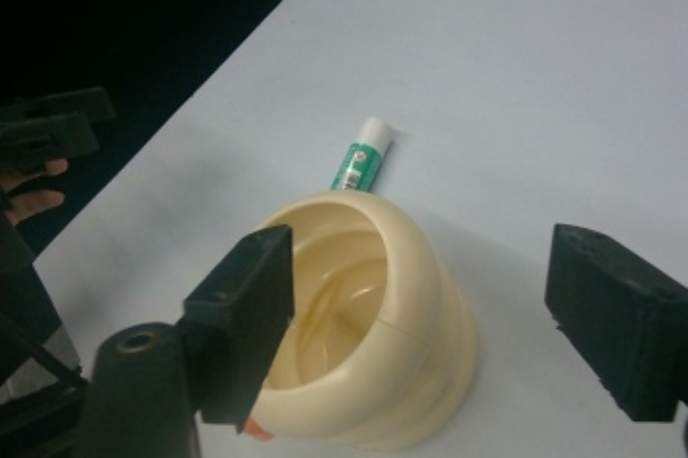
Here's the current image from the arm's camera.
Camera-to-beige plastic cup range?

roughly 137 mm

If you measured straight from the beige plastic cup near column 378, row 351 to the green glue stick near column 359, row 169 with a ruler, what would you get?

roughly 178 mm

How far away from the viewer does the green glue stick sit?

roughly 294 mm

